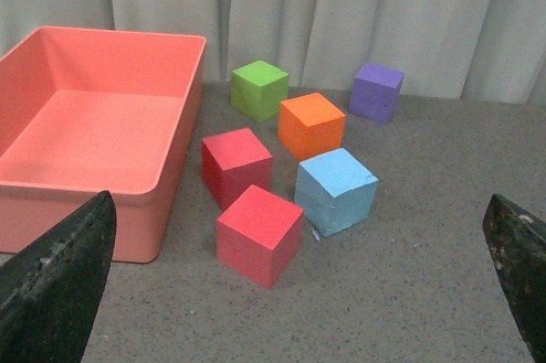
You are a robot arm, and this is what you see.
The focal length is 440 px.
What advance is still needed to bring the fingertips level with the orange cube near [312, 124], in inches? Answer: Approximately 15.1 inches
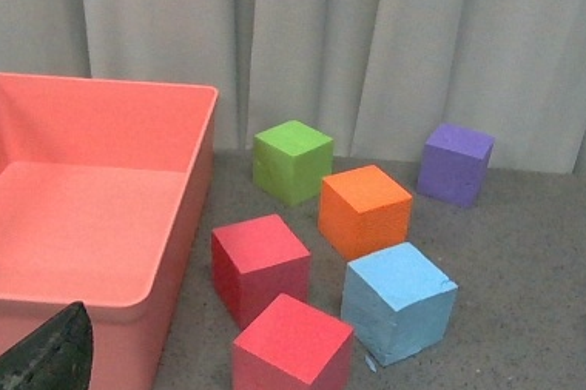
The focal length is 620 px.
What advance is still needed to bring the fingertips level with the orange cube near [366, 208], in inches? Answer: Approximately 15.2 inches
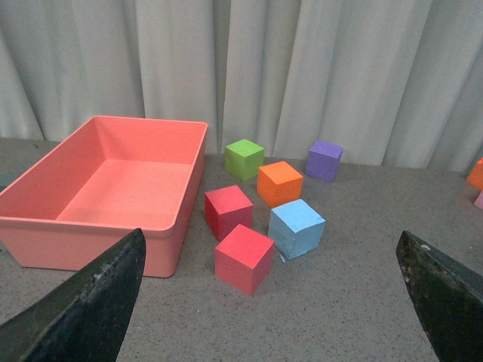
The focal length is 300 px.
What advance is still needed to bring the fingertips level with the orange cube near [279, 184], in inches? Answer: Approximately 15.0 inches
